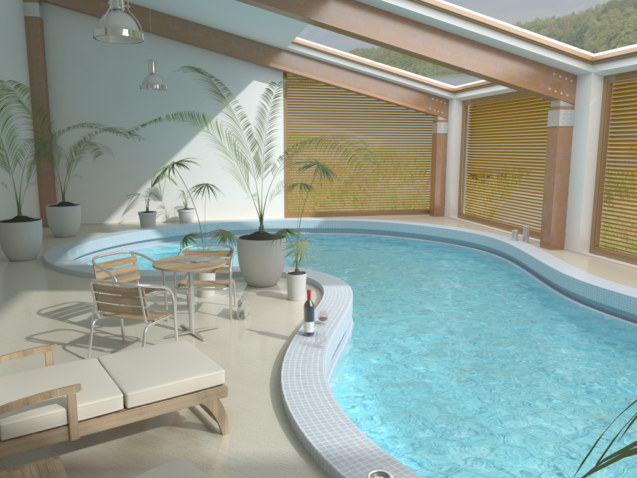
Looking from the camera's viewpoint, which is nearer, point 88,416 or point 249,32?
point 88,416

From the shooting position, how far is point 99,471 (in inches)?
123

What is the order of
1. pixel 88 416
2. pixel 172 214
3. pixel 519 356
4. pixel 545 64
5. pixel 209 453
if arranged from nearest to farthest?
pixel 88 416 < pixel 209 453 < pixel 519 356 < pixel 545 64 < pixel 172 214

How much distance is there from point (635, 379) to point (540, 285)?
138 inches

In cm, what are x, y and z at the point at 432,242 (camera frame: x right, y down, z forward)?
(253, 8, 1228)

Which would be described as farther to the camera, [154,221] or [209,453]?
[154,221]

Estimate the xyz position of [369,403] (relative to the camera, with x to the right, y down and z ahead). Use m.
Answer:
(0.42, 1.35, 4.53)

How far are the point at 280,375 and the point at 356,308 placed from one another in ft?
10.1

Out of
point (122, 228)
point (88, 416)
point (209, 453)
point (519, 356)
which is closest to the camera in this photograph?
point (88, 416)

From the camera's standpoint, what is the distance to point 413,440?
13.0 ft

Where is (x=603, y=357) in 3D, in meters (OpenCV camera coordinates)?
(2.86, 1.19, 5.54)

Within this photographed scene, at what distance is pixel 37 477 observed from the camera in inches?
104

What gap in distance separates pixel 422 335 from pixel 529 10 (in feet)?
50.1

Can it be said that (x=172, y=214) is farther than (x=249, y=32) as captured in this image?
Yes

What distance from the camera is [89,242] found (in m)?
10.3

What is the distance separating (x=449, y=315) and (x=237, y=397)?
365cm

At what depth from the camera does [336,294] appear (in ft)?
21.8

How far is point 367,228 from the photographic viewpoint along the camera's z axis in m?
13.3

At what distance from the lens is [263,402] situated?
3990mm

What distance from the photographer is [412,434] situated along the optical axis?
4.05 metres

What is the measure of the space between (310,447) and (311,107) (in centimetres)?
1204

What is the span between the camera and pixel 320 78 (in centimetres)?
1352

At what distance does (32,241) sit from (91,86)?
209 inches
